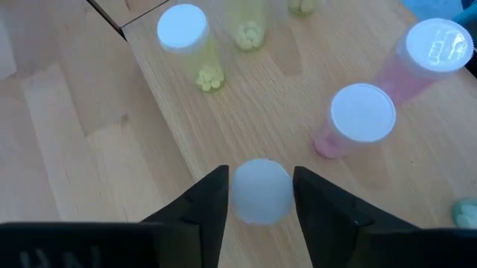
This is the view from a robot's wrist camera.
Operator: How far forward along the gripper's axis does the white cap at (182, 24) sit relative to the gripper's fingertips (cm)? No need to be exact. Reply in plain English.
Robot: To be level with the white cap at (182, 24), the gripper must still advance 4 centimetres.
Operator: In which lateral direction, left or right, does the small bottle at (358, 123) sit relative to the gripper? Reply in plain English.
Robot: Relative to the gripper, the small bottle at (358, 123) is on the right.
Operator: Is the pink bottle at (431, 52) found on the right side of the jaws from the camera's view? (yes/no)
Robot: Yes.
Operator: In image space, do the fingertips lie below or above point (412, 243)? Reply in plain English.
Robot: The fingertips appear above point (412, 243) in the image.
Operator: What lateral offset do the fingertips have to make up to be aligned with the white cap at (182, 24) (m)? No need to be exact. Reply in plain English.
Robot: The lateral move that lines the hand up with the white cap at (182, 24) is 0.04 metres left.
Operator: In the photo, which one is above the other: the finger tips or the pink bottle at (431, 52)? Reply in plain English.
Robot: In the photo, the pink bottle at (431, 52) is above the finger tips.
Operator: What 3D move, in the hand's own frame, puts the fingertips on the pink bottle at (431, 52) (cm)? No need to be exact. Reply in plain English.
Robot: The fingertips will meet the pink bottle at (431, 52) after a gripper-frame move of 7 centimetres right, 5 centimetres up and 1 centimetre forward.
